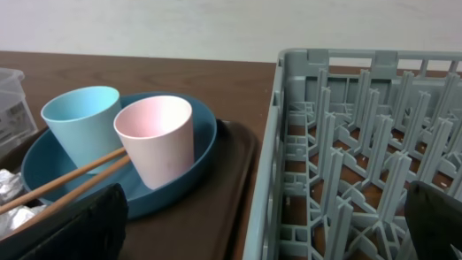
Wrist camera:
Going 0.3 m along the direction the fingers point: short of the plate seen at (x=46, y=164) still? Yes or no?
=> no
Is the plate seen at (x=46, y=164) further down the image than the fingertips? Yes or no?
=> No.
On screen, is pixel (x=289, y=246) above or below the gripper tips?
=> In the camera image, pixel (x=289, y=246) is below the gripper tips.
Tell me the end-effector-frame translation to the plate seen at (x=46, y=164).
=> It's 23.2 cm left, 11.7 cm down and 17.9 cm forward.
